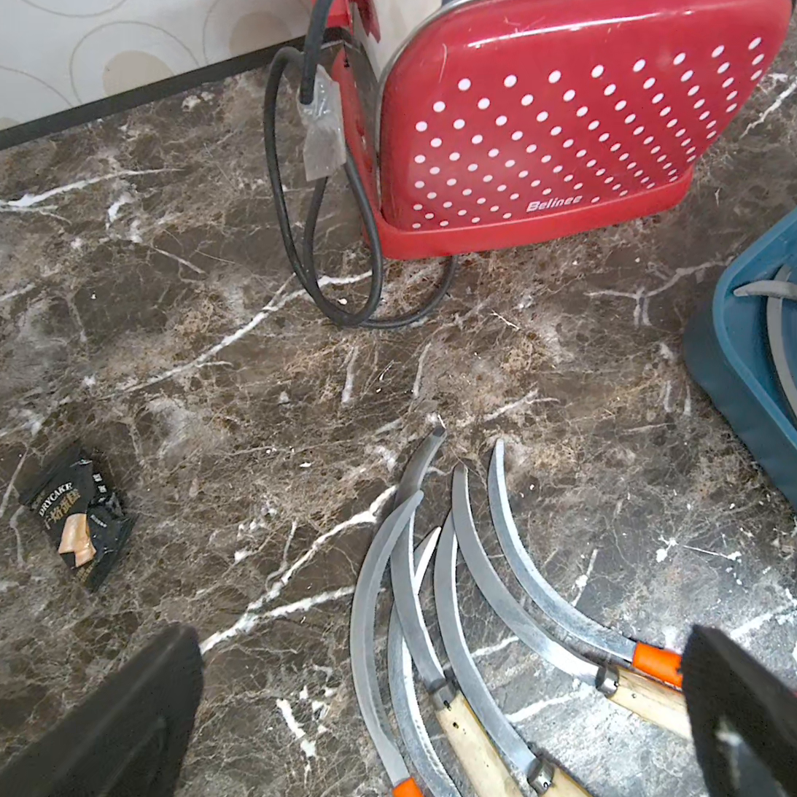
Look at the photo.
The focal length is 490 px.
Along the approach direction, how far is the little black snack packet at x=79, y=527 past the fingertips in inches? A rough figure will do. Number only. 7
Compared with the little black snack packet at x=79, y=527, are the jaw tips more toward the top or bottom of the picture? bottom
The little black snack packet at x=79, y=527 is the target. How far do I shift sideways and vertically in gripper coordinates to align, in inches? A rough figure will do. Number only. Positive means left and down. (9, 5)
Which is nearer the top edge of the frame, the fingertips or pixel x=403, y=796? the fingertips
